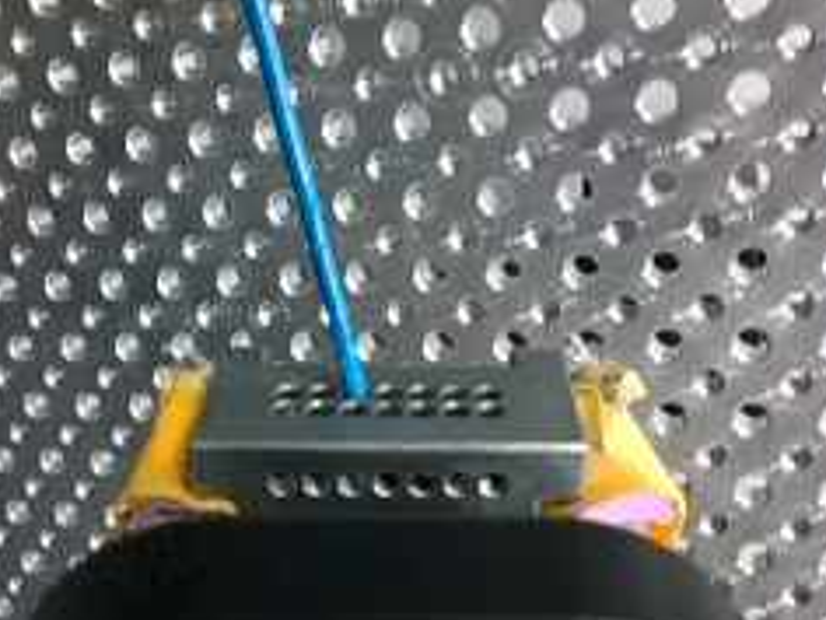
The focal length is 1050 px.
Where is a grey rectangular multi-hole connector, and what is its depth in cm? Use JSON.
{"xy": [463, 436], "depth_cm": 11.1}
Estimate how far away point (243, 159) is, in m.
0.291
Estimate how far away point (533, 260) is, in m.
0.273
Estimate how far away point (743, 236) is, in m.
0.253
